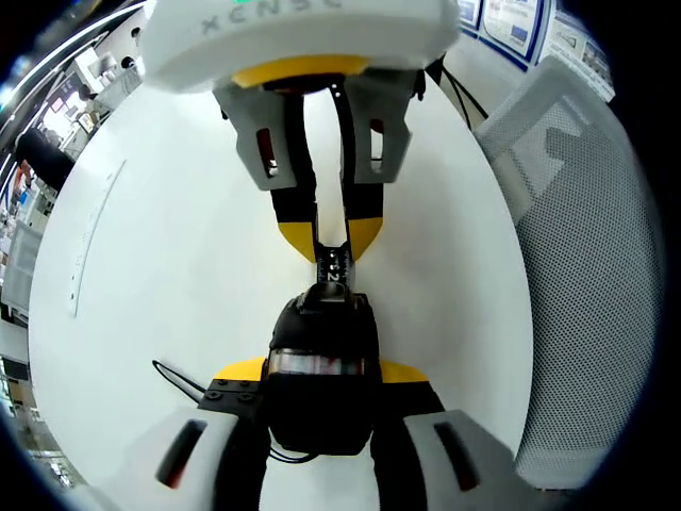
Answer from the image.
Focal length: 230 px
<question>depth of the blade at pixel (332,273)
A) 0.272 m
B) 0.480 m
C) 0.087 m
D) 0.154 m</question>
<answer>D</answer>
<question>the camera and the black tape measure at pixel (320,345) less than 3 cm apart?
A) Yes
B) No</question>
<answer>B</answer>
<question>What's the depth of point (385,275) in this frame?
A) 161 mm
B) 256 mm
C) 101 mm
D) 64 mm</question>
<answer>A</answer>
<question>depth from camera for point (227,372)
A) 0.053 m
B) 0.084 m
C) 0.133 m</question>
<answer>B</answer>
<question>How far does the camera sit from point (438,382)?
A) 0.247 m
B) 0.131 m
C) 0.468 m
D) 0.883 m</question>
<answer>B</answer>
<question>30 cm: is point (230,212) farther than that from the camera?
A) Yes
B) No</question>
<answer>B</answer>
